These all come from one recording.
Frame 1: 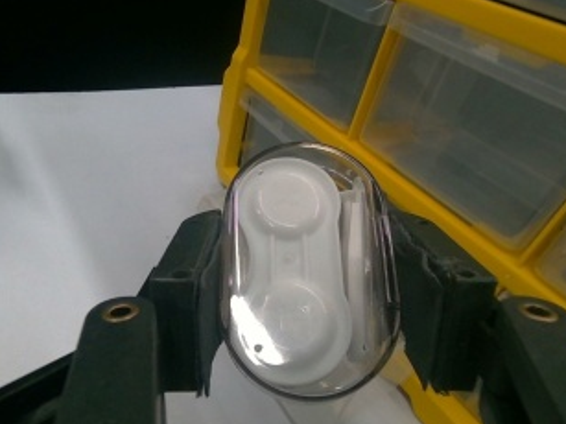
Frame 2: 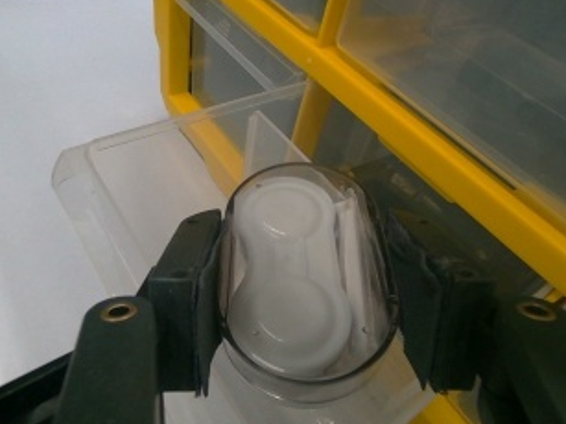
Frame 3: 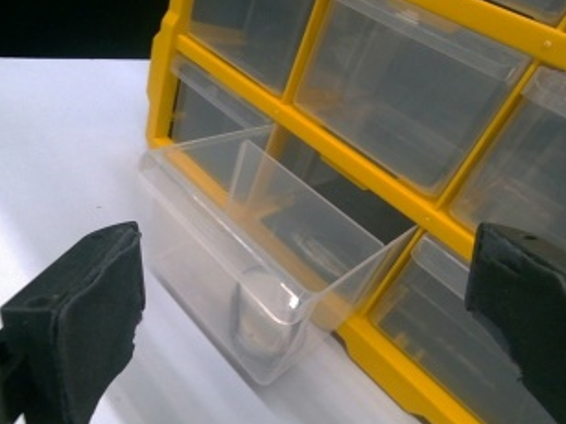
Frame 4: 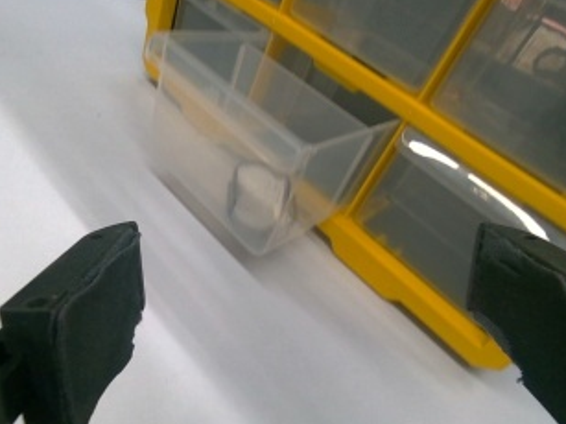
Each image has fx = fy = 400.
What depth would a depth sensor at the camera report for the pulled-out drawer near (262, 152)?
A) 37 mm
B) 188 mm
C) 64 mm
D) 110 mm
B) 188 mm
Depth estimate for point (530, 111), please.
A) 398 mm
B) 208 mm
B) 208 mm
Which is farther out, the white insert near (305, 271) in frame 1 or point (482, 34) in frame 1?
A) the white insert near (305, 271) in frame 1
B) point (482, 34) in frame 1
B) point (482, 34) in frame 1
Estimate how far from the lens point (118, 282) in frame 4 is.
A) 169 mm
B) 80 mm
B) 80 mm
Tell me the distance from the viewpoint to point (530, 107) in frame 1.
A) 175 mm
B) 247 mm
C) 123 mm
A) 175 mm
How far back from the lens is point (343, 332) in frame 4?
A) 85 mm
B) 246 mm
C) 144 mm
B) 246 mm
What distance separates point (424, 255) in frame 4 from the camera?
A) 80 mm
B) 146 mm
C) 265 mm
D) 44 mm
C) 265 mm
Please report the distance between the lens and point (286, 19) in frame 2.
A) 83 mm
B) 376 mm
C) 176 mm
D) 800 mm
C) 176 mm
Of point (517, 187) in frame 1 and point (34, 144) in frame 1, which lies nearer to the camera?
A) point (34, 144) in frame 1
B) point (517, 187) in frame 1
B) point (517, 187) in frame 1
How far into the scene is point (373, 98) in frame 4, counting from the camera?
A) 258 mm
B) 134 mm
A) 258 mm
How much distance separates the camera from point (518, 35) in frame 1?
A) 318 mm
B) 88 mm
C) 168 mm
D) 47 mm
C) 168 mm
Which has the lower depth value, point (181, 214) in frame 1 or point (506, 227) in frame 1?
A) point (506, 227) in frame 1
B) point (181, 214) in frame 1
A) point (506, 227) in frame 1
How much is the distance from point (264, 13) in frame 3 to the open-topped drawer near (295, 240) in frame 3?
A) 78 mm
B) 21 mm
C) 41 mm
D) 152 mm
D) 152 mm
